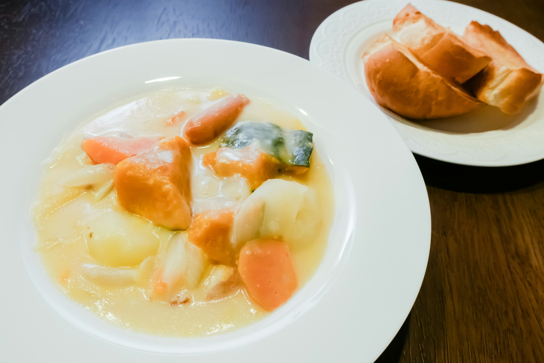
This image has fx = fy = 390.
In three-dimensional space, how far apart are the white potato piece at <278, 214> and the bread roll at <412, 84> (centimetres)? Somewhere around 14.8 cm.
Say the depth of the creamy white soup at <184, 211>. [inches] That's 7.7 in.
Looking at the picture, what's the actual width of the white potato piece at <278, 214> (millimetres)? Around 45 mm, I'd say.
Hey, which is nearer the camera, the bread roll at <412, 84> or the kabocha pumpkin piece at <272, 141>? The kabocha pumpkin piece is in front.
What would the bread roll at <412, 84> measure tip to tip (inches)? I'd say 3.3 in.
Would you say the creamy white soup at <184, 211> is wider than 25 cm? no
